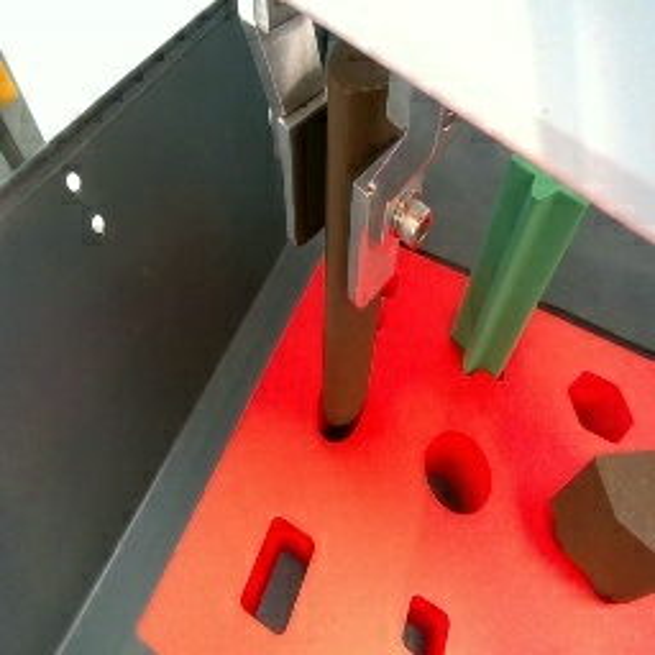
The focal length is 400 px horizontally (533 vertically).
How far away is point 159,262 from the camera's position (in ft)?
0.80

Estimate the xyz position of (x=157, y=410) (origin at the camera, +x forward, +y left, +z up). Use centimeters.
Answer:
(25.6, 10.5, -4.0)

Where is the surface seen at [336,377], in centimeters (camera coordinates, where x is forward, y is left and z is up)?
(19.3, -0.8, -1.8)

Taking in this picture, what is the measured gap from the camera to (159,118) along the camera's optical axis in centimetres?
22.8

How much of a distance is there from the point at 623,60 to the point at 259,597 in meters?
0.23

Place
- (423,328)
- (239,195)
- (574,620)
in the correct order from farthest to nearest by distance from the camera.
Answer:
(239,195)
(423,328)
(574,620)

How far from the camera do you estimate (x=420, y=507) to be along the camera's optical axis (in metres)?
0.20

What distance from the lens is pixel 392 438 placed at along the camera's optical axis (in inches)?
8.75

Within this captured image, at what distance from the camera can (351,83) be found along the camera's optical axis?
107mm

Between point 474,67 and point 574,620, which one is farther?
point 574,620

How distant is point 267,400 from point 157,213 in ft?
0.35

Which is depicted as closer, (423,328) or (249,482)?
(249,482)

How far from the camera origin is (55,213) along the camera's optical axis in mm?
186

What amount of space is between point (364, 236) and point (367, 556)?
127mm

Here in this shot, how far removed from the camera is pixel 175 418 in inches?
10.65

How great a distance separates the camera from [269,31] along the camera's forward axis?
0.11 meters

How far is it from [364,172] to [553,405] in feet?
0.60

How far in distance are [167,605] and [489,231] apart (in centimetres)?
20.6

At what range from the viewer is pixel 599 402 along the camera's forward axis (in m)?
0.25

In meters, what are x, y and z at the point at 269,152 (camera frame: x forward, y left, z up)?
(0.321, 0.040, 0.106)

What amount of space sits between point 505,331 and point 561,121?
17.2cm

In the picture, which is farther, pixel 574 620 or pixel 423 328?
pixel 423 328

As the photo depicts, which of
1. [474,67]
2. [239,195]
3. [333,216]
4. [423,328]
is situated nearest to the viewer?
[474,67]
